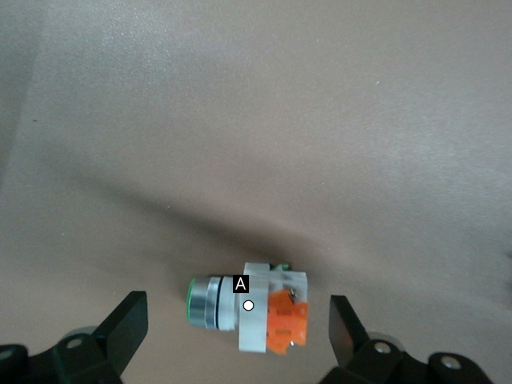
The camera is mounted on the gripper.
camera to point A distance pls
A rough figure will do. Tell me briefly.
The camera sees point A at a depth of 6 in.
